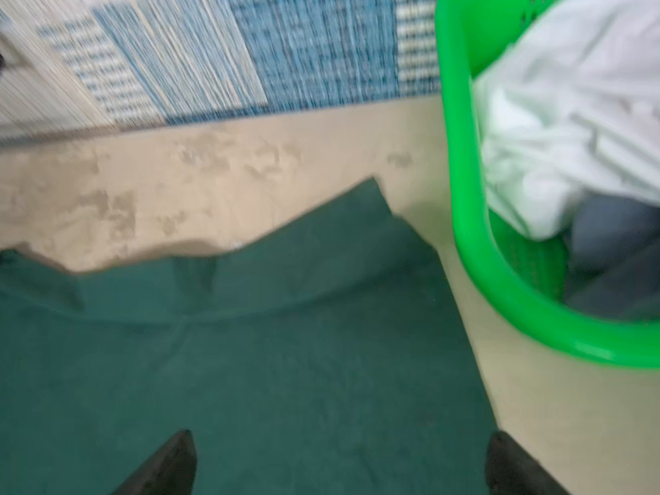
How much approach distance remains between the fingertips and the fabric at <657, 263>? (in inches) 4.2 in
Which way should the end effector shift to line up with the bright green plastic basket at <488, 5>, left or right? right
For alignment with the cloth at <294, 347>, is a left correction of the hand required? yes
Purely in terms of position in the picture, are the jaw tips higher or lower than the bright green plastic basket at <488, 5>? lower
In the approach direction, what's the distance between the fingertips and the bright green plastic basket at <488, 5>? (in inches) 8.9 in
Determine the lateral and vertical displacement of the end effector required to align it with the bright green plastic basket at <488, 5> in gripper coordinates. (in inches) 4.2 in to the right and 5.3 in up
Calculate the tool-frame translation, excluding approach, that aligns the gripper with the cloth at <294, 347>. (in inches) 1.2 in to the left and 2.9 in down
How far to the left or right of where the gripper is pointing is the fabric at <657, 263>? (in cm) 18.2 cm to the right
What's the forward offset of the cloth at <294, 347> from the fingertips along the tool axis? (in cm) 13.7 cm
